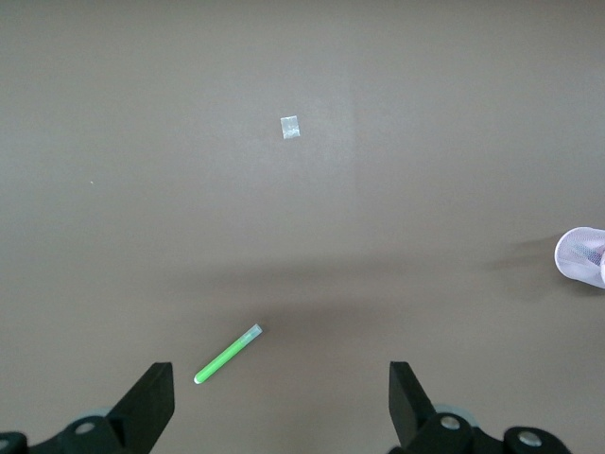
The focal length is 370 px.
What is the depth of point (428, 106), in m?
0.525
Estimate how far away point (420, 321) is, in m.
0.566
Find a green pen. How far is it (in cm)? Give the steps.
Position in the image: (250, 335)
Endpoints: (195, 382), (259, 327)
Size in pixels = √((259 - 195)² + (382 - 327)²) = 84 px
True size ≈ 13.6 cm
Depth = focal length · true size / size in pixels = 370 · 13.6 / 84 = 59.9 cm
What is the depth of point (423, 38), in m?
0.513
